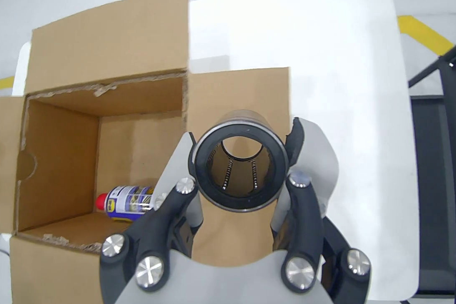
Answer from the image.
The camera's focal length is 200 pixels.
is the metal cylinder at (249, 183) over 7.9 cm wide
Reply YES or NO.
NO
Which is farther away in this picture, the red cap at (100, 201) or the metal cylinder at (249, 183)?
The red cap
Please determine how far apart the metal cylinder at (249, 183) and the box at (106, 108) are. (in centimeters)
~38.7 cm
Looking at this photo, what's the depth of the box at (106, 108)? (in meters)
~0.386 m
